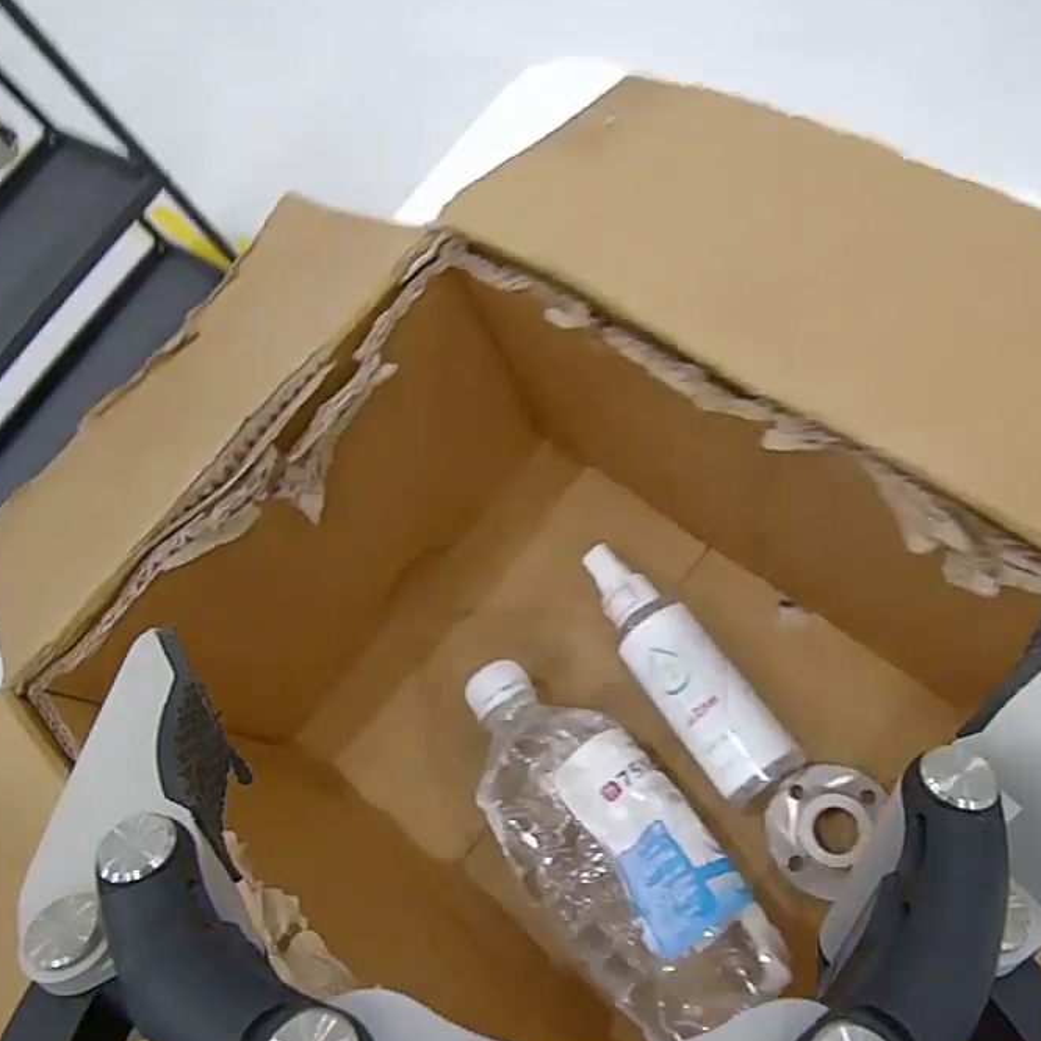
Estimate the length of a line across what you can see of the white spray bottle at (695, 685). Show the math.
True span ≈ 14.2 cm
Edges: (592, 548), (772, 787)
Span in pixels = √((772 − 592)² + (787 − 548)²) = 299 px
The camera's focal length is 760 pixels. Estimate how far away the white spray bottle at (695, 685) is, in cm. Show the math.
Depth = focal length × true span ÷ span in pixels = 760 × 14.2 ÷ 299 = 36.1 cm
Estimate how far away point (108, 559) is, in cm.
28.0
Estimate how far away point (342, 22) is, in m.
1.75
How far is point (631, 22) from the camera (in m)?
1.54
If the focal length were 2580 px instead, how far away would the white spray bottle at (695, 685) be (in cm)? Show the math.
Depth = focal length × true span ÷ span in pixels = 2580 × 14.2 ÷ 299 = 122.5 cm
